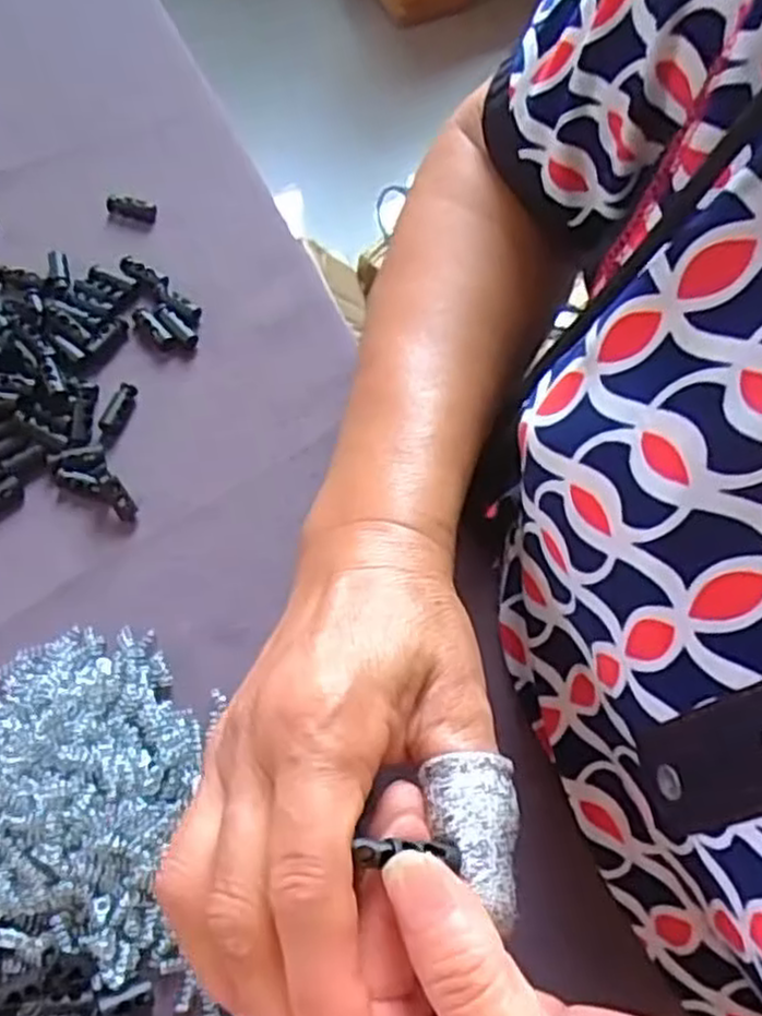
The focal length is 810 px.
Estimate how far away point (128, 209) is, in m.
0.41
